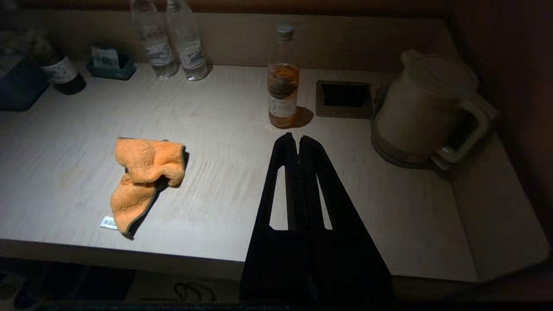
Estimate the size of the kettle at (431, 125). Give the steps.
Actual size ≈ 20.7 cm
Opposite edges: (414, 166), (459, 61)
Apparent size = √((459 - 414)² + (166 - 61)²) = 114 px
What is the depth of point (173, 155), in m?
0.571
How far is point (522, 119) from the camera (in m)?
0.405
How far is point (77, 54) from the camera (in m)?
0.800
